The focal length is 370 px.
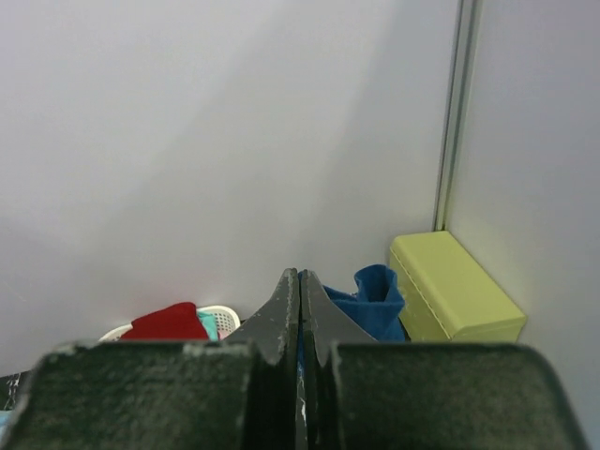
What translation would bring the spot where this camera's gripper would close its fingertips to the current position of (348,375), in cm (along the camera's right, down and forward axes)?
(0.6, -0.6, -11.6)

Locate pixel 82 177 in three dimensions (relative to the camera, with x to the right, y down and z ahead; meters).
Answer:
(-0.403, -0.094, 0.664)

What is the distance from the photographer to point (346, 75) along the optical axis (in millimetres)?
653

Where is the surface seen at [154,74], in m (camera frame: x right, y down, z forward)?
(-0.242, -0.250, 0.590)

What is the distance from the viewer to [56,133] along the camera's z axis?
2.004 feet

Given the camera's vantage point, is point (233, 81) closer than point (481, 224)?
Yes

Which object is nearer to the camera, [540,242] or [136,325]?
[540,242]

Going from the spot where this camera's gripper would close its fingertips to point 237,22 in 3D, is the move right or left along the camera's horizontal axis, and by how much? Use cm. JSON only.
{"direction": "left", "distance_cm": 10.2}

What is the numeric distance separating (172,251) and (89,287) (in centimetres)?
20.7

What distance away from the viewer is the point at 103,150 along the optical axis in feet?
2.111

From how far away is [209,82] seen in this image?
2.018 ft

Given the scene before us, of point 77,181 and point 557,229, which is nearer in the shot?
point 557,229

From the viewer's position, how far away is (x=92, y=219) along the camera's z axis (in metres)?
0.717

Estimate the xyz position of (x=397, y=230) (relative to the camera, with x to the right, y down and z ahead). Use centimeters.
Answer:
(23.1, 0.3, 90.3)

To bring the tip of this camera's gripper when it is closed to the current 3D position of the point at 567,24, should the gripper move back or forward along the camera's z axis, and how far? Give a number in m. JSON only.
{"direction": "forward", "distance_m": 0.327}

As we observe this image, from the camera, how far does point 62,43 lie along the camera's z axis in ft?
1.774

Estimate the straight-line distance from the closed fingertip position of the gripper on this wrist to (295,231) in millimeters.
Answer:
689

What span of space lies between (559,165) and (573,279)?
0.176m

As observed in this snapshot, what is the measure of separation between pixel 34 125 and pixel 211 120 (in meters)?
0.285

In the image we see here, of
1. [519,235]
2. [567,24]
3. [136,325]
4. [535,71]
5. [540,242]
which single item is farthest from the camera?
[136,325]

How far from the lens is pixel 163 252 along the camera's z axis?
798mm

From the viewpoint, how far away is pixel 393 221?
2.895 ft

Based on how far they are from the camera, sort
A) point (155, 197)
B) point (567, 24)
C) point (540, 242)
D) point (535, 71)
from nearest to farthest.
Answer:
point (567, 24), point (535, 71), point (540, 242), point (155, 197)

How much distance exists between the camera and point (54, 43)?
0.539m

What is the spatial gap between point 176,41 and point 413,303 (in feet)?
2.222

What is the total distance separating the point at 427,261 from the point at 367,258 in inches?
7.14

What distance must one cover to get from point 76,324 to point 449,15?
3.366 feet
